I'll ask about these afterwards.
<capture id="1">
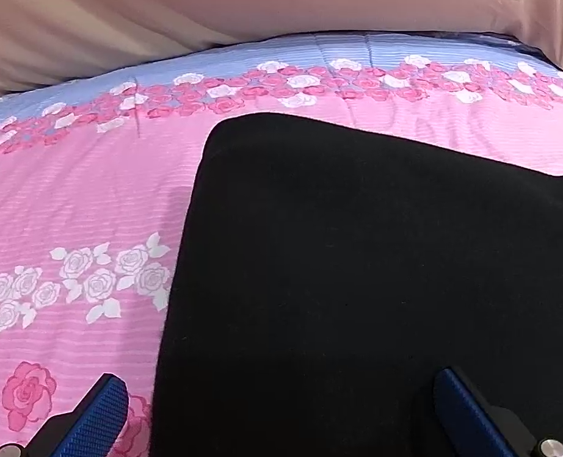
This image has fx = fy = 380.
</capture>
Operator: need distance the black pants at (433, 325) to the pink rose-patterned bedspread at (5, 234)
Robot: ~300 millimetres
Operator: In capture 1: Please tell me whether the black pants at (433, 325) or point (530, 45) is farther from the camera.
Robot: It would be point (530, 45).
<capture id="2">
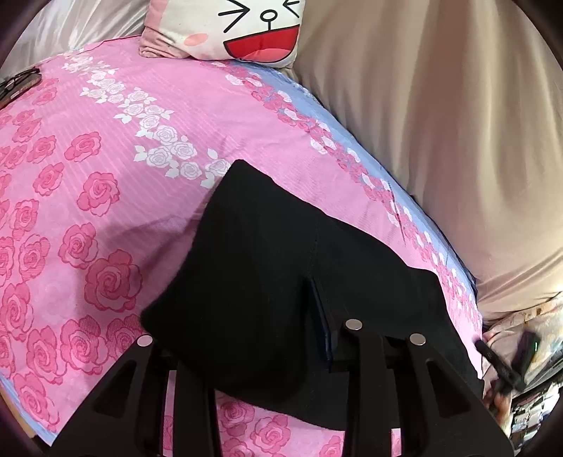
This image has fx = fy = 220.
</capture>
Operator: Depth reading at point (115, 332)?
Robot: Estimated at 83 millimetres.
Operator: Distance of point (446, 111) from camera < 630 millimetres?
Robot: yes
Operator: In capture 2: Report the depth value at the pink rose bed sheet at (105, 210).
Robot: I'd estimate 111 millimetres.
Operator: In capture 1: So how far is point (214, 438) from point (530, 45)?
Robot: Roughly 716 millimetres.
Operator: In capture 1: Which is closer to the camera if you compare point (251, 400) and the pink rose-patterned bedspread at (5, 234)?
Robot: The closer one is point (251, 400).
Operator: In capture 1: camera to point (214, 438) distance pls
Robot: I'd say 99 millimetres.
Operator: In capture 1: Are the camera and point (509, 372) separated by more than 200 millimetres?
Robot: no
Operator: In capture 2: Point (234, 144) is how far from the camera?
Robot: About 223 millimetres.
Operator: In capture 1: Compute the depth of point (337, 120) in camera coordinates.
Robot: 336 millimetres, roughly.
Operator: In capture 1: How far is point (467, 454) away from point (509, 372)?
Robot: About 49 millimetres.
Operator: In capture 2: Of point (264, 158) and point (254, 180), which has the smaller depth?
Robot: Going with point (254, 180).
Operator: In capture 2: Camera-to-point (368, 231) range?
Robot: 290 millimetres.
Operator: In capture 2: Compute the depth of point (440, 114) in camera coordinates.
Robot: Maybe 318 millimetres.
